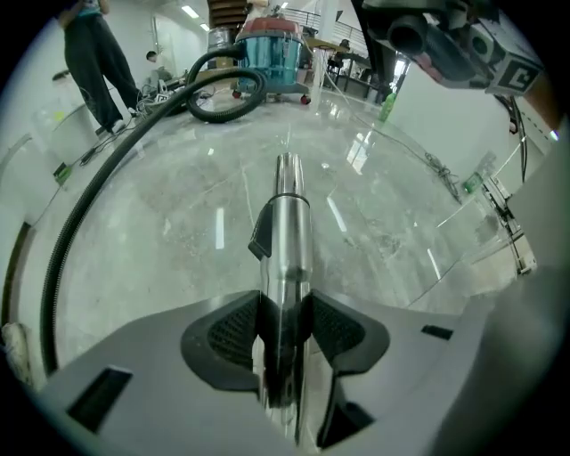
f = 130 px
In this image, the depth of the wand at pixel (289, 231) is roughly 11 cm.
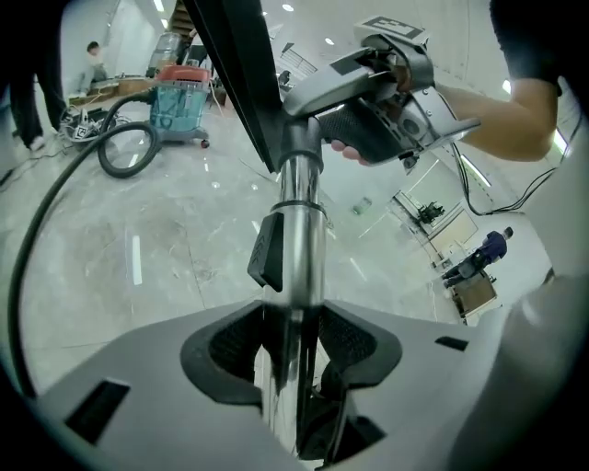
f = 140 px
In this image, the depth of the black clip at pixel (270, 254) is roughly 9 cm.
